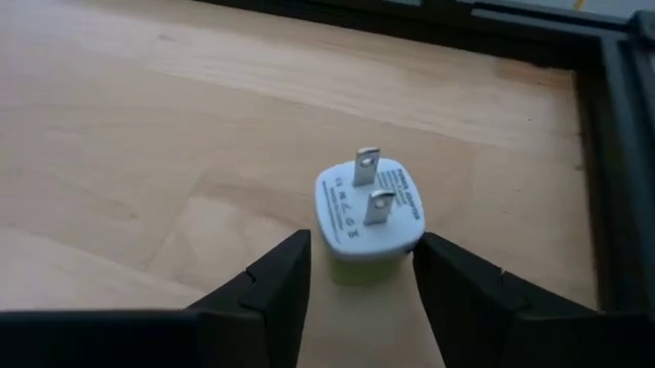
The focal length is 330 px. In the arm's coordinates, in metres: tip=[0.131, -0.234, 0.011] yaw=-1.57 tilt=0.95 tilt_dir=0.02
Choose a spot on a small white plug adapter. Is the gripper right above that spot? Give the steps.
Small white plug adapter: pixel (366, 217)
Going straight down, the gripper lands at: (361, 240)
Gap right in the picture ≈ -0.001 m
Gap up in the picture ≈ -0.005 m (as if seen from straight overhead; perspective puts the point's pixel above the landing spot)
Picture right, in the arm's axes = (cos(yaw), sin(yaw)) = (cos(-1.57), sin(-1.57)) = (0.001, -1.000)
Picture up, in the arm's axes = (-sin(yaw), cos(yaw)) = (1.000, 0.001)
Move = gap right × picture right + gap up × picture up = -0.001 × (0.001, -1.000) + (-0.005) × (1.000, 0.001) = (-0.005, 0.001) m
Target = tip + move = (0.131, -0.234) + (-0.005, 0.001) = (0.126, -0.233) m
Length of the move = √((-0.005)² + 0.001²) = 0.005 m
Lined up (within 0.02 m)? 0.005 < 0.02, so yes
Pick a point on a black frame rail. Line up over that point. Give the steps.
Black frame rail: pixel (614, 153)
Going straight down, the gripper lands at: (361, 240)
Gap right in the picture ≈ 0.098 m
Gap up in the picture ≈ 0.035 m
Picture right, in the arm's axes = (cos(yaw), sin(yaw)) = (cos(-1.57), sin(-1.57)) = (0.001, -1.000)
Picture up, in the arm's axes = (-sin(yaw), cos(yaw)) = (1.000, 0.001)
Move = gap right × picture right + gap up × picture up = 0.098 × (0.001, -1.000) + 0.035 × (1.000, 0.001) = (0.035, -0.098) m
Target = tip + move = (0.131, -0.234) + (0.035, -0.098) = (0.166, -0.332) m
Length of the move = √(0.035² + (-0.098)²) = 0.104 m
Lined up to begin with (within 0.02 m)? 0.104 ≥ 0.02, so no
